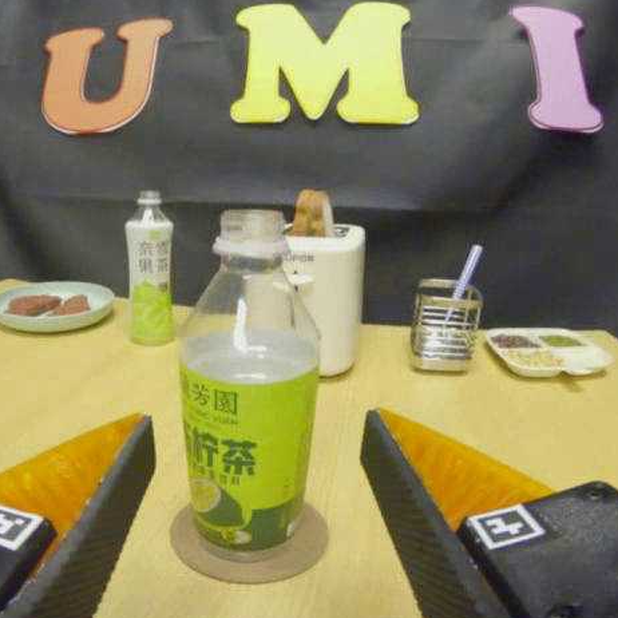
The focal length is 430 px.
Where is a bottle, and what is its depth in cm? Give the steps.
Position in the image: (248, 332)
Edge pixels: (182, 385), (316, 385)
Span in pixels = 316 - 182 = 134 px
True span ≈ 5.2 cm
Distance from the camera = focal length * true span / span in pixels = 430 * 5.2 / 134 = 16.7 cm
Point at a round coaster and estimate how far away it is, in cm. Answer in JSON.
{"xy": [278, 563], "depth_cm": 16.9}
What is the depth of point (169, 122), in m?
0.78
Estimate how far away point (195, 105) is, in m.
0.76
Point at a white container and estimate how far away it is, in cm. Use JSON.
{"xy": [325, 258], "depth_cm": 40.9}
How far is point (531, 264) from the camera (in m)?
0.61
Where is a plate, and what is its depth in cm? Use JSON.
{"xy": [64, 289], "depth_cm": 67.5}
